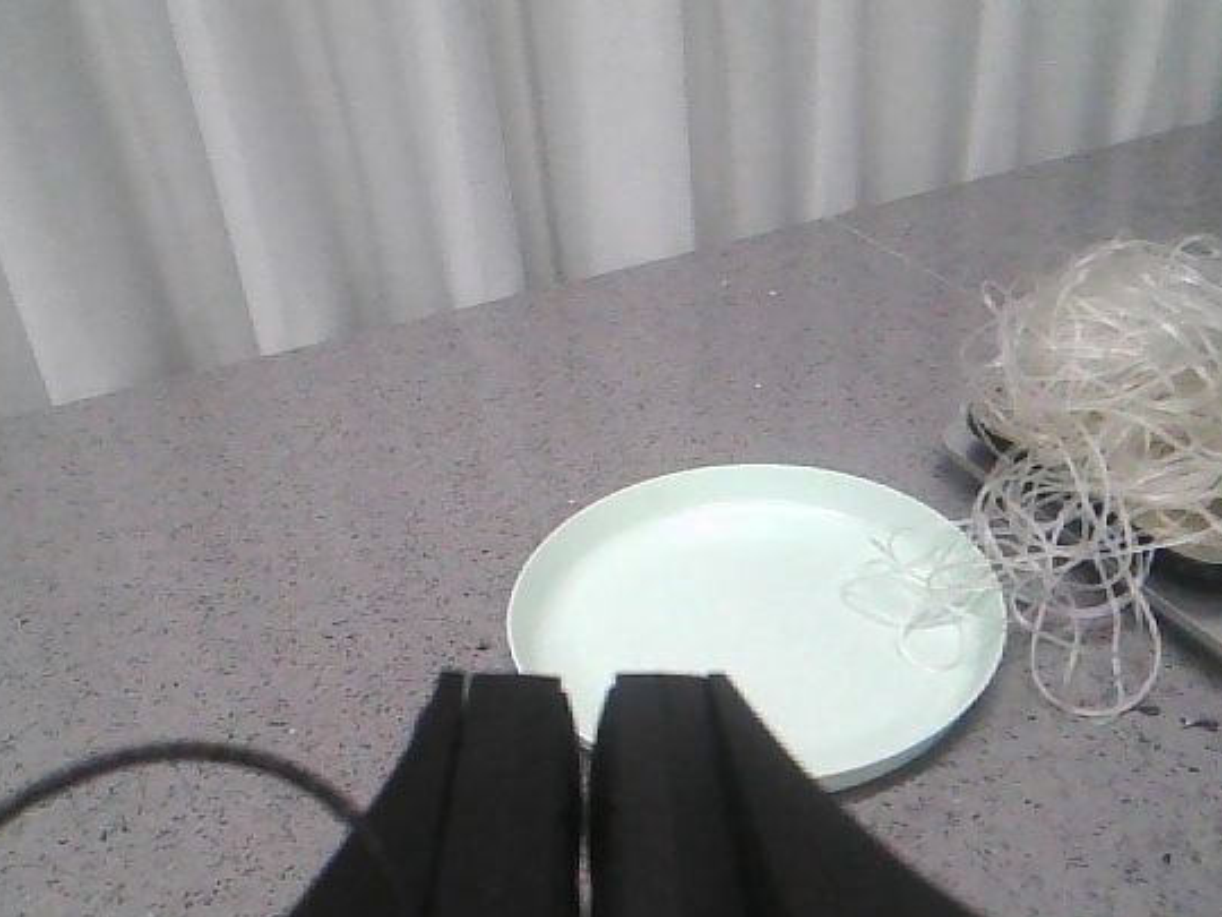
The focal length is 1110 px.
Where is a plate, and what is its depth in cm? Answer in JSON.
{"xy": [700, 571], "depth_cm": 46.6}
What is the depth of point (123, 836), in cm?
38.2
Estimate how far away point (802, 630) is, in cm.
42.7
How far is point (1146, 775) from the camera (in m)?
0.356
